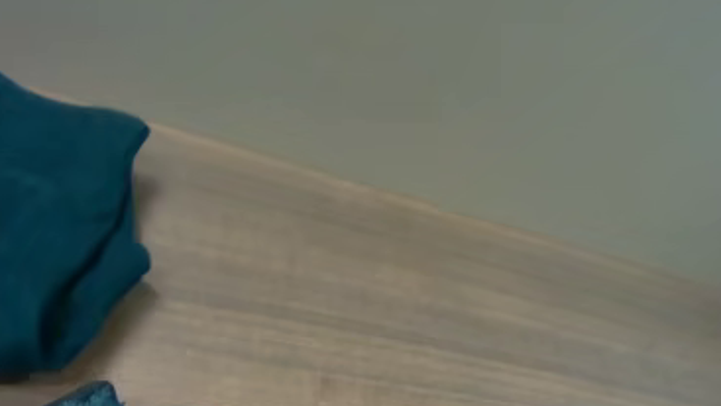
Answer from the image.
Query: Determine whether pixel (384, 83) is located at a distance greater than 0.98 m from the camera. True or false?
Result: false
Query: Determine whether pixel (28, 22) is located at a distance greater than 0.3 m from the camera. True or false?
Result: true
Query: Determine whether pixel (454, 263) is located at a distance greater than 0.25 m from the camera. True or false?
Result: true
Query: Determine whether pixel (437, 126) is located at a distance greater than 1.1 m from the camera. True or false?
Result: false
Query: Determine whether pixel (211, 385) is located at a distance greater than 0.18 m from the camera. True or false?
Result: true
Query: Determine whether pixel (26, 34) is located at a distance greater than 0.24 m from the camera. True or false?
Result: true
